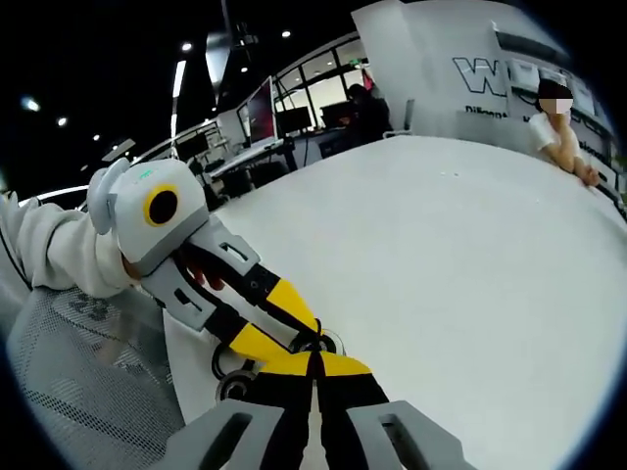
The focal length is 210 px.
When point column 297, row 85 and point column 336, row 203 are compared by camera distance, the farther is point column 297, row 85.
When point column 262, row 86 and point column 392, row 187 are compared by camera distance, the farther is point column 262, row 86.
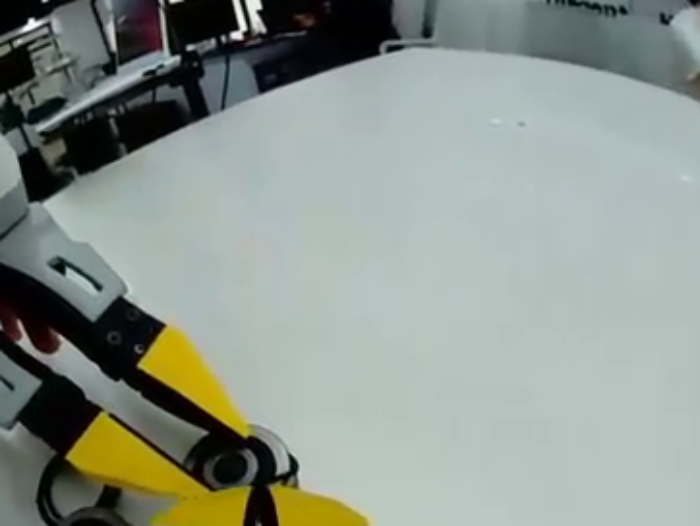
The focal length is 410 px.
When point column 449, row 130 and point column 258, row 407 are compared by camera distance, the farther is point column 449, row 130.
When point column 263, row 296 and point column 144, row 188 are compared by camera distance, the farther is point column 144, row 188.
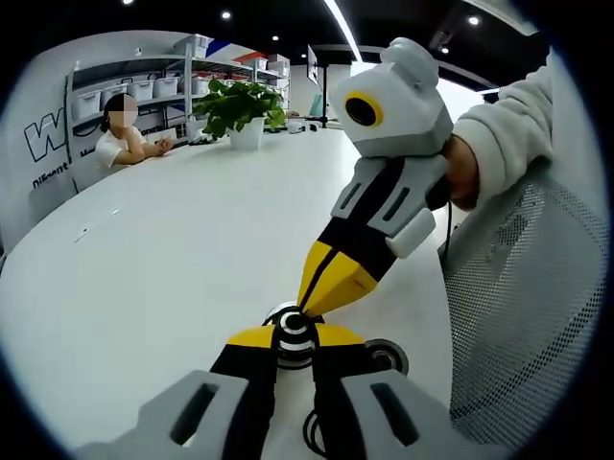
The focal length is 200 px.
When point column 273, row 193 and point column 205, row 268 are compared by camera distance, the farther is point column 273, row 193.
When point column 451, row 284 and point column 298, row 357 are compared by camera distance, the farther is point column 451, row 284.
